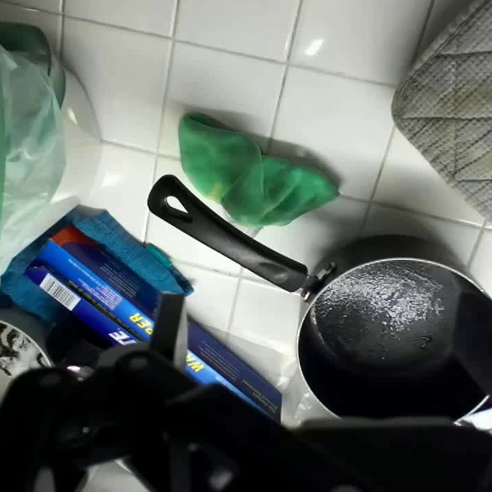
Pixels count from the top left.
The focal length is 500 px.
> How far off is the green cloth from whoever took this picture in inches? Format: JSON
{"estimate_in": 19.3}
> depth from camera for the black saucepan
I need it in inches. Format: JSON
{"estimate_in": 21.4}
